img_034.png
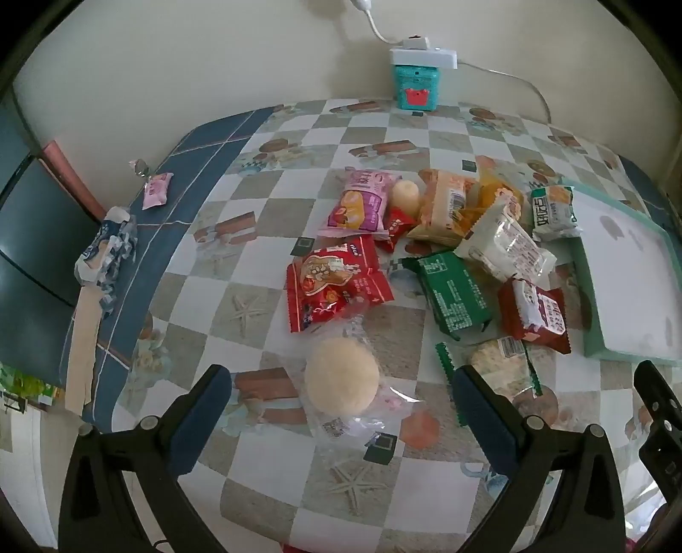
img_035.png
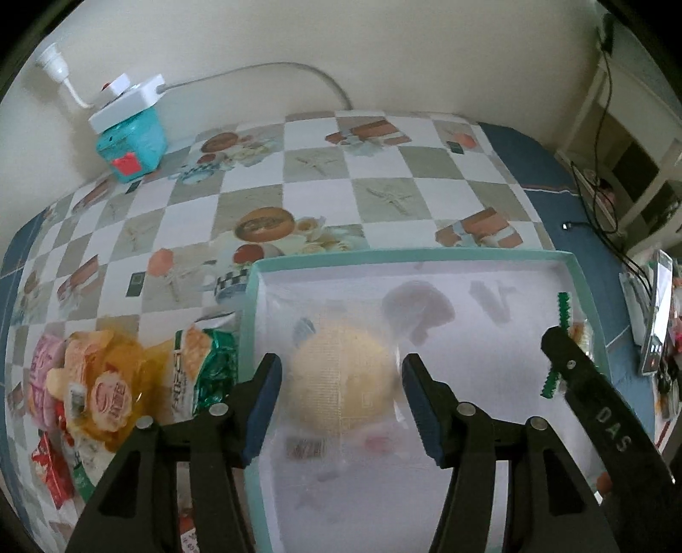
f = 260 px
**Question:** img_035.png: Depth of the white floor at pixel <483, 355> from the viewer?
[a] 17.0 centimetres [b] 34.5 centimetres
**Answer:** a

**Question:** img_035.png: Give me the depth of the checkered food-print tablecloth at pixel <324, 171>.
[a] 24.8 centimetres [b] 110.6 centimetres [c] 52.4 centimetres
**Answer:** a

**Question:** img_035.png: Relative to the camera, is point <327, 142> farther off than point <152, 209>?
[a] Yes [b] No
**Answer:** a

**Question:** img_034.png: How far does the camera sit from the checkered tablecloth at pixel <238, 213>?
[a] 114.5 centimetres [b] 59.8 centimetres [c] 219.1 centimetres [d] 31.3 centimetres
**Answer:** d

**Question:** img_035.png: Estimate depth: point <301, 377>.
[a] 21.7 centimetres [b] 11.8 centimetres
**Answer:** b

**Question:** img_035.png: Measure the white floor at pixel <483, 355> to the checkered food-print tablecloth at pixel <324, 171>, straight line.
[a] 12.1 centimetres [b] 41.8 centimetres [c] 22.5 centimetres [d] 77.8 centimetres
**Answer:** c

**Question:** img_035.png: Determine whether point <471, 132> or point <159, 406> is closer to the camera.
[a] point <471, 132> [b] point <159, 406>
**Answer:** b

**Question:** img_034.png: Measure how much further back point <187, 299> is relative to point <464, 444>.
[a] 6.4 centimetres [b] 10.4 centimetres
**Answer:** b

